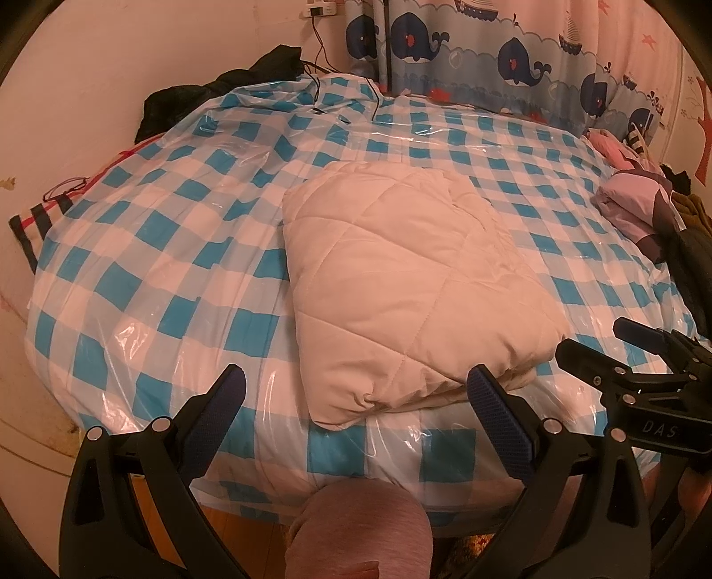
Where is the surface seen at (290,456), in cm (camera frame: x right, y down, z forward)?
(-6.0, 15.8, 22.5)

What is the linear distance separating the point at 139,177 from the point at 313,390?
1.723 feet

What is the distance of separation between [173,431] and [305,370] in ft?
0.471

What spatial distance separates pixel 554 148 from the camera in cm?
64.2

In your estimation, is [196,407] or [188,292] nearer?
[196,407]

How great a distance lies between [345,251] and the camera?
234 mm

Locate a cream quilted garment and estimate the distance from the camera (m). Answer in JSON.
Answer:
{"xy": [400, 285], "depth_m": 0.207}

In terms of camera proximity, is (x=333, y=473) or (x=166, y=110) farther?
(x=166, y=110)

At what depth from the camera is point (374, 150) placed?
643 millimetres

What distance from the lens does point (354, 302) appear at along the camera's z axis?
0.669 feet

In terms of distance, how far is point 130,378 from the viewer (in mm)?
228

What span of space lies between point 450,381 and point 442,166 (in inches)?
23.19

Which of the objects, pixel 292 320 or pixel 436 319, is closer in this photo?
pixel 436 319

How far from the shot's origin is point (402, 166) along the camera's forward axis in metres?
0.326

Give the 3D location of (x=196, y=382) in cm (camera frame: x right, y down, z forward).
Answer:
(-16.7, 9.8, 24.9)

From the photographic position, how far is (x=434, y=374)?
175 mm

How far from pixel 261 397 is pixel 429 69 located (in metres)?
1.219

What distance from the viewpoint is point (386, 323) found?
19.1 cm

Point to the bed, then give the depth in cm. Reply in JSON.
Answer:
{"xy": [147, 267], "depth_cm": 30.5}
